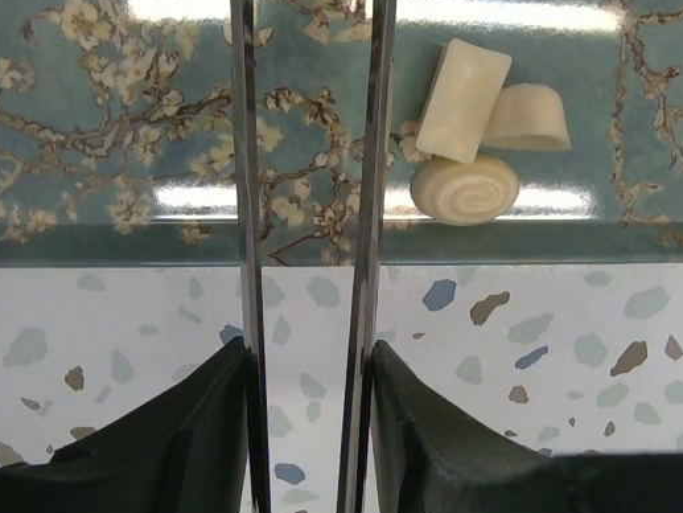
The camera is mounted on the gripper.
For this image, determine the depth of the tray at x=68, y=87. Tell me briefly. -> The tray at x=68, y=87 has a depth from the camera of 0.177 meters.
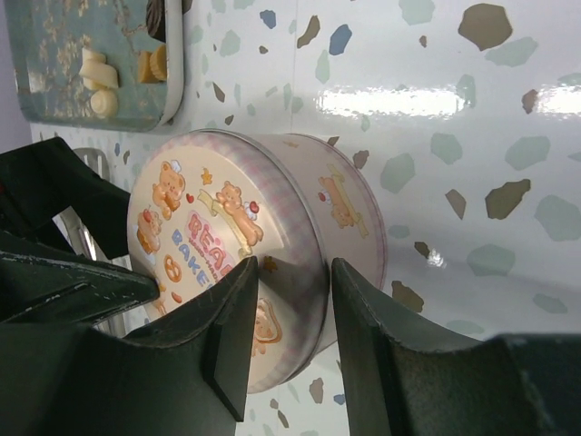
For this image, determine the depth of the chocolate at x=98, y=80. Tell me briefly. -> The chocolate at x=98, y=80 has a depth from the camera of 0.334 meters.
